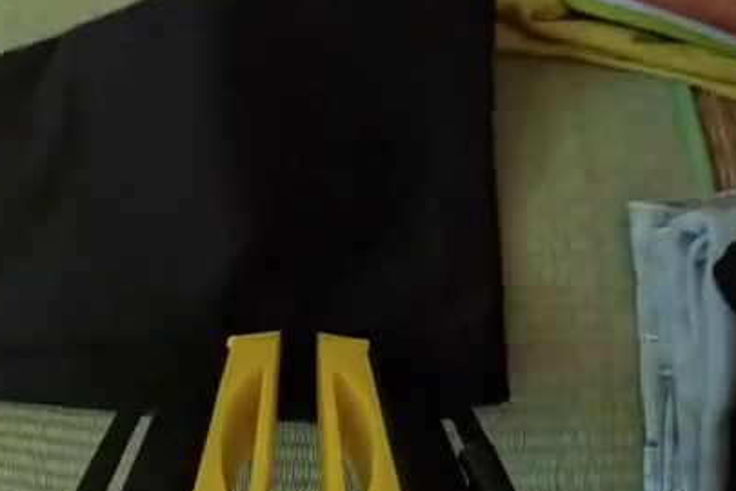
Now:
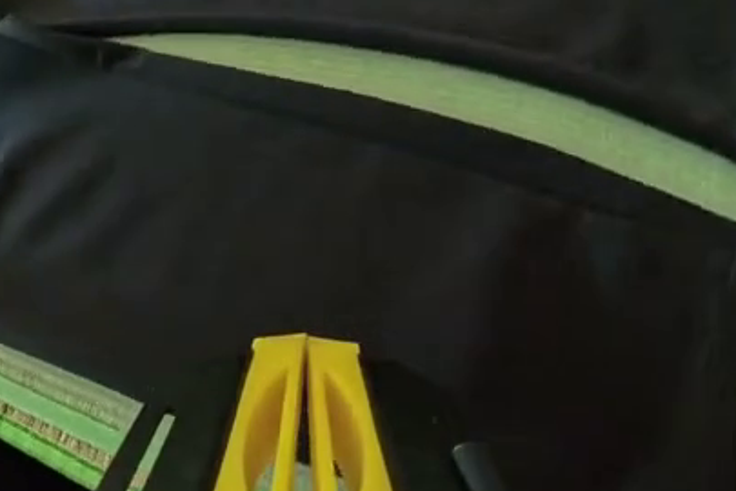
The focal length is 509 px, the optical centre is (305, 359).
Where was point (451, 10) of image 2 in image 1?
[35, 326]
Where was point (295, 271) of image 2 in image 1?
out of view
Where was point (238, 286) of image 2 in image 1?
out of view
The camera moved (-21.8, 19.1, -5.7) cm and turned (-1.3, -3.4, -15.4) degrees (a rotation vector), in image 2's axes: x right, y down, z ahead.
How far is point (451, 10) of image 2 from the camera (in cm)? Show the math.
Same point in image 1: (35, 326)
Lens distortion: too large to triangulate
Depth by eye ≈ 30.4 cm
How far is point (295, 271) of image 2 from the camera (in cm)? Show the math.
Same point in image 1: out of view, so can't triangulate
Depth by eye ≈ 28.2 cm
